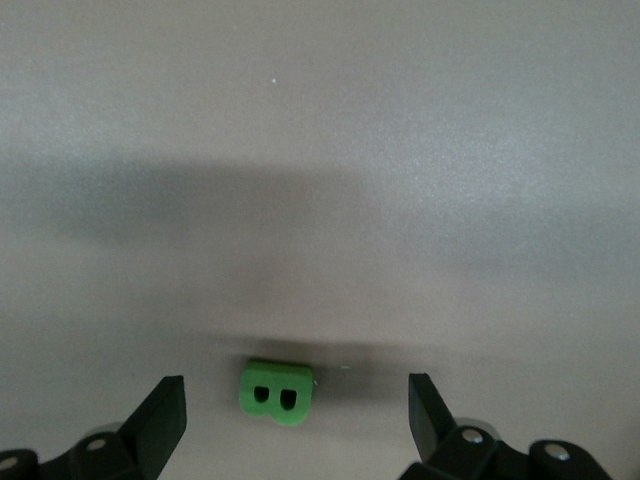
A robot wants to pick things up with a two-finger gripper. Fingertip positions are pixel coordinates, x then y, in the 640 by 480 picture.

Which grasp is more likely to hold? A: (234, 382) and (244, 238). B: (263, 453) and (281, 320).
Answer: B

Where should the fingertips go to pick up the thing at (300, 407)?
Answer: [[268, 435], [284, 341]]

